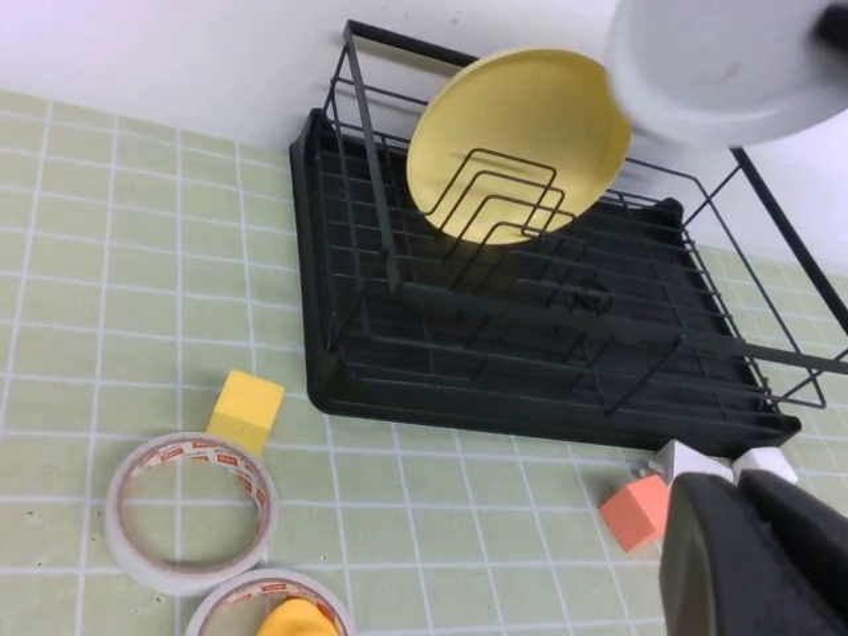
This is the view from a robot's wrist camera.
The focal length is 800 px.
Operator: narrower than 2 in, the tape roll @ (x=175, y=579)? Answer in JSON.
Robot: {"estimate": false}
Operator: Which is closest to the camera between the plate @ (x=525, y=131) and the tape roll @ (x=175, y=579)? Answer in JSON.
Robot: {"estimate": "tape roll"}
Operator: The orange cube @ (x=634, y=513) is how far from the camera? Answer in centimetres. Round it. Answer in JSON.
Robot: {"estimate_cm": 56}
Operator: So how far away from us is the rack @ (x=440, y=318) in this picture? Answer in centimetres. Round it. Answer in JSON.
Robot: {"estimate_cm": 63}
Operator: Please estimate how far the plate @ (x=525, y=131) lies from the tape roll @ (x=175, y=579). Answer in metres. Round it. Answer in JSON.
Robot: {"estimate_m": 0.43}
